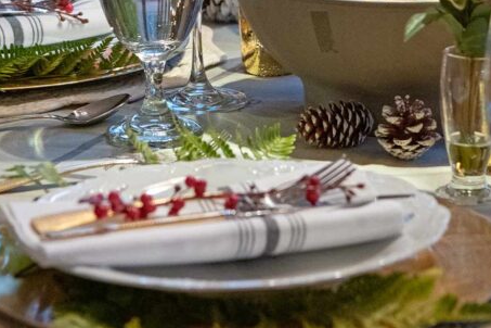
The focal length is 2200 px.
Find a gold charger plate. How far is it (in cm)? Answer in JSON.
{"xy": [455, 260], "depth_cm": 134.4}
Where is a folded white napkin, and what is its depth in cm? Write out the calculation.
Position in the image: (207, 235)
Edges: (24, 244), (403, 225)
Apparent size = sqrt((403 - 24)**2 + (244 - 225)**2) = 379 px
Physical size ~ 22.3 cm
Distance = focal length * physical size / apparent size = 2200 * 22.3 / 379 = 129.4 cm
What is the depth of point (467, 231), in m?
1.386
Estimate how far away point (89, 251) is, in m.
1.269
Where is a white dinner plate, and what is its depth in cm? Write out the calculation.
Position in the image: (276, 265)
Edges: (53, 199), (440, 236)
Apparent size = sqrt((440 - 53)**2 + (236 - 199)**2) = 389 px
Physical size ~ 23.0 cm
Distance = focal length * physical size / apparent size = 2200 * 23.0 / 389 = 130.1 cm
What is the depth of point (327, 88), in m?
1.661
